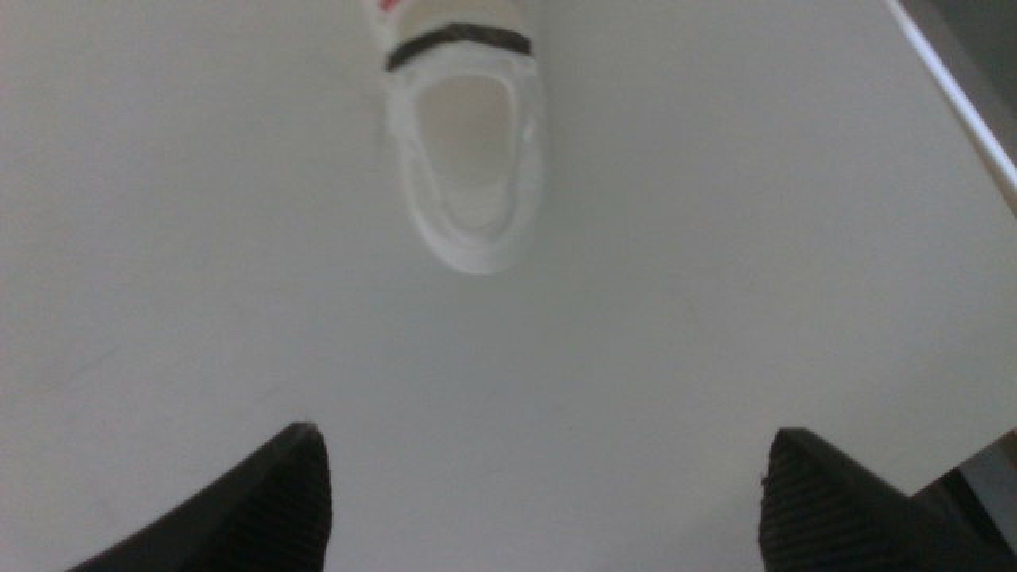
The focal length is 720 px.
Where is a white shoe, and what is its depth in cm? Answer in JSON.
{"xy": [456, 45], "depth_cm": 18.7}
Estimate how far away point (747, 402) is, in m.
0.257
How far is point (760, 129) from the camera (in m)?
0.242
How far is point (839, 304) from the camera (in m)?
0.252
